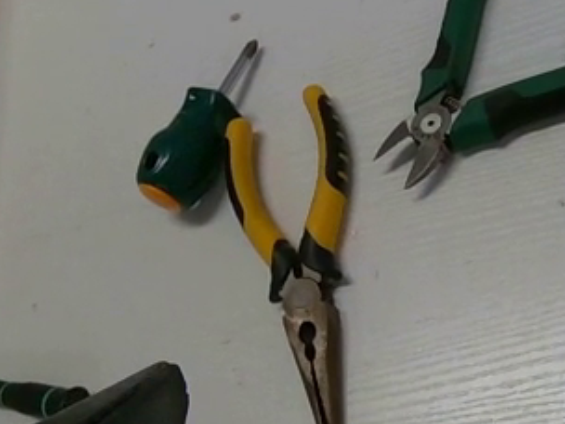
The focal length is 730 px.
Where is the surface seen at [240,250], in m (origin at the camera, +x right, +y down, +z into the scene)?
(-0.019, 0.018, 0.351)

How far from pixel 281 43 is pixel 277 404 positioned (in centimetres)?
18.7

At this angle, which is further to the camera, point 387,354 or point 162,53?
point 162,53

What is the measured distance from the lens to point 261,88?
386 millimetres

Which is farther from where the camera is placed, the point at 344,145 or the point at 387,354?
the point at 344,145

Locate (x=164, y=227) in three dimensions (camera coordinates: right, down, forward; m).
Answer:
(-0.058, 0.009, 0.383)

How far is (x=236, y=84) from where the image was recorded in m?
0.396

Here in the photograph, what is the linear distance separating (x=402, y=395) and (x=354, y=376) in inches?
0.92

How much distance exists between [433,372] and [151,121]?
0.222 metres

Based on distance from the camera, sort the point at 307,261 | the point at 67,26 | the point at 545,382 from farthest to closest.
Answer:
the point at 67,26 → the point at 307,261 → the point at 545,382

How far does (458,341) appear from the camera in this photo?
0.275 metres

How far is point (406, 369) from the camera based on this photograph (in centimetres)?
28.1

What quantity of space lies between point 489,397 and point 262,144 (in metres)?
0.173

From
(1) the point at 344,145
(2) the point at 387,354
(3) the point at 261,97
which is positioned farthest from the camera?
(3) the point at 261,97

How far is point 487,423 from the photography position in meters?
0.255

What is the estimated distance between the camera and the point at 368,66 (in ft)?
1.165

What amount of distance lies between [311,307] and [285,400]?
0.041 metres

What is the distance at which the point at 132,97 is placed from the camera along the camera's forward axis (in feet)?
1.429

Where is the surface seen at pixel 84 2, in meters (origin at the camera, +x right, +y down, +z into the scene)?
(-0.119, -0.127, 0.494)

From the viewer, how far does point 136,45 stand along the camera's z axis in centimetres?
45.1

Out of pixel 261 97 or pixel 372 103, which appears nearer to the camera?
pixel 372 103

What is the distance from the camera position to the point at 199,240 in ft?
1.201
